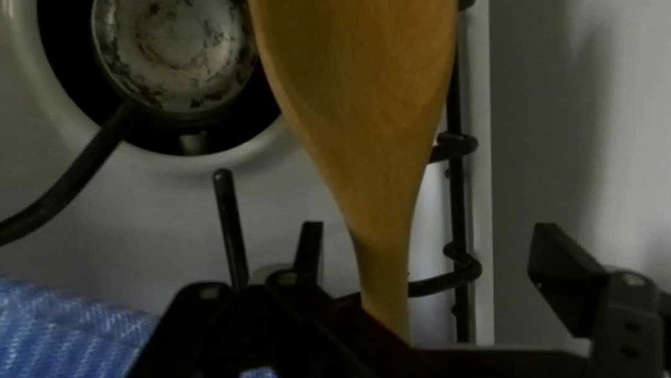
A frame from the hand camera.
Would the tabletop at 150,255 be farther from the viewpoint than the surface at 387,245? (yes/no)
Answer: yes
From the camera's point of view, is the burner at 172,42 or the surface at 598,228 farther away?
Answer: surface at 598,228
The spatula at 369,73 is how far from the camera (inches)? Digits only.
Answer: 6.2
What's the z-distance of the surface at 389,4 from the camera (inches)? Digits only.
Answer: 6.2
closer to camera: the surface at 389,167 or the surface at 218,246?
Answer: surface at 389,167
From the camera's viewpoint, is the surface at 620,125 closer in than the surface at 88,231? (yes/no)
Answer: no
